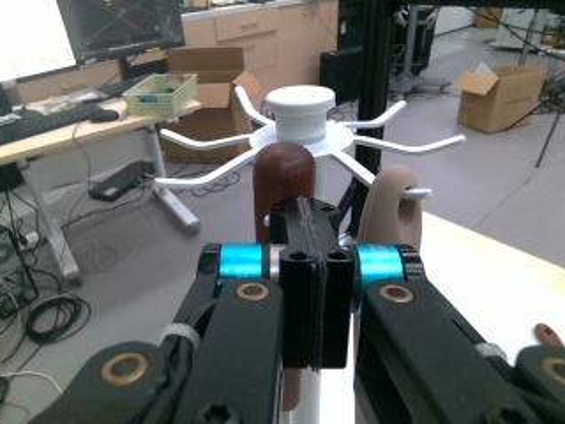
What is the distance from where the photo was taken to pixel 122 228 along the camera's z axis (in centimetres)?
191.1

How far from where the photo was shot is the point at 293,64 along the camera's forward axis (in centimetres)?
319.1

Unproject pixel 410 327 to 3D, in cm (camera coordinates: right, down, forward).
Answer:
(2.1, 1.9, 6.4)

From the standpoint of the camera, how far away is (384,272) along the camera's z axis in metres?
0.085

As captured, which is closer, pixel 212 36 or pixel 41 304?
pixel 41 304

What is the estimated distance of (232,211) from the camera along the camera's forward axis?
6.613 ft

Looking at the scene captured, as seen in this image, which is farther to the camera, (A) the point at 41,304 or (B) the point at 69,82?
(B) the point at 69,82

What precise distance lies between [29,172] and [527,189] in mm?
2427

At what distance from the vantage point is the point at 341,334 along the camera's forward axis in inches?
3.41

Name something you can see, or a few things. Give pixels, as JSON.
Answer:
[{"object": "hook", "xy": [421, 191]}, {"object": "dark brown handle", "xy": [283, 182]}]

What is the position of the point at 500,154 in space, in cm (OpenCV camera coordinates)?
(135.1, -35.7, 243.9)

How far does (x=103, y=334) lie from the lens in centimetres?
136.6

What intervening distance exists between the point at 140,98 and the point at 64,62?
1.226ft

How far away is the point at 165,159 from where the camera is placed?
2.538m

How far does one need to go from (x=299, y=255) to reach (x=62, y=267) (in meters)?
1.760

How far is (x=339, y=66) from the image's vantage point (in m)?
3.137

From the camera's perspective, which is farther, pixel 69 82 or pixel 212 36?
pixel 212 36

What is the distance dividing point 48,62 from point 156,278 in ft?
3.096
